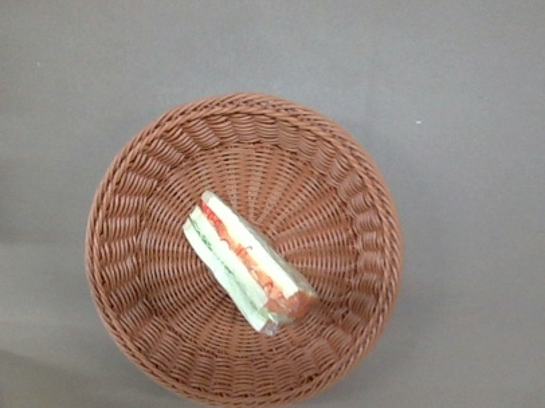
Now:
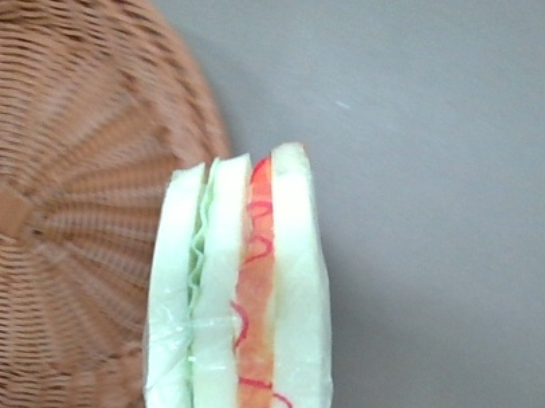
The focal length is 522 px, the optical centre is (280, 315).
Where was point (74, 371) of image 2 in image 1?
[308, 340]
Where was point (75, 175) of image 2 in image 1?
[276, 221]
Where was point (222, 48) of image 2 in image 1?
[337, 117]
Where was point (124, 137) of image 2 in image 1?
[299, 188]
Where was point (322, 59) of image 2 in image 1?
[398, 101]
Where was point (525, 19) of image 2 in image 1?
[507, 35]
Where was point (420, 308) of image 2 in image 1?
[503, 223]
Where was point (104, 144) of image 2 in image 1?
[289, 197]
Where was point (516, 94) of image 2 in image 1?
[517, 78]
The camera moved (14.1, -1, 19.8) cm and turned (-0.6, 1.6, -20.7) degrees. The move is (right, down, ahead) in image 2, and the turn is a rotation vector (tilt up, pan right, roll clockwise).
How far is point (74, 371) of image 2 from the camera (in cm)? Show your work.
Same point in image 1: (308, 340)
Lens distortion: small
Corrected for the turn = (308, 340) rotated by (0.6, -1.6, 20.7) degrees = (284, 340)
Shift in x = 284 - 74 = 210 px
Pixels from centre = 284 - 280 = 4 px
Depth = (focal length · move right - pixels from centre · move ahead) / shift = (522 · 14.1 - 4 · 19.8) / 210 = (7360.2 - 79.2) / 210 = 7281 / 210 = 34.7 cm
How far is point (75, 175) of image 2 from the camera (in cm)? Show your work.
Same point in image 1: (276, 221)
Lens distortion: small
Corrected for the turn = (276, 221) rotated by (0.6, -1.6, 20.7) degrees = (296, 218)
Shift in x = 296 - 75 = 221 px
Pixels from centre = 296 - 280 = 16 px
Depth = (focal length · move right - pixels from centre · move ahead) / shift = (522 · 14.1 - 16 · 19.8) / 221 = (7360.2 - 316.8) / 221 = 7043.4 / 221 = 31.9 cm
